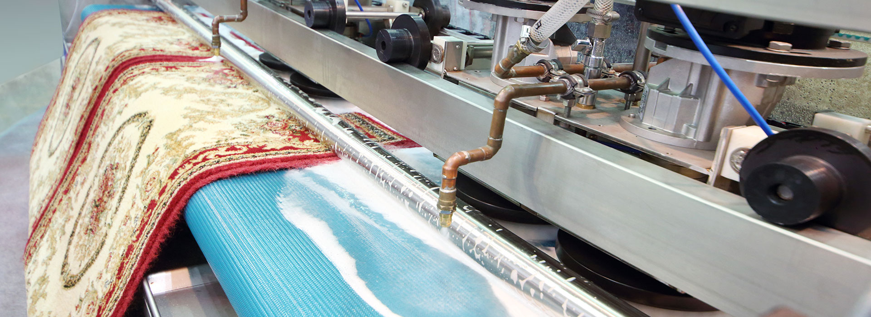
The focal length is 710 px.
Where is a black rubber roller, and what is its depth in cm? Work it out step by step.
Position in the image: (405, 42)
Edge pixels: (375, 43), (428, 41)
Size in pixels = sqrt((428 - 375)^2 + (43 - 41)^2) = 53 px
Physical size: about 13.0 cm
Distance from the camera = focal length * physical size / size in pixels = 710 * 13.0 / 53 = 174.2 cm
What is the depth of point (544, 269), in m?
1.222
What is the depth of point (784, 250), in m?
0.971
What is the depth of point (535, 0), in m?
1.608
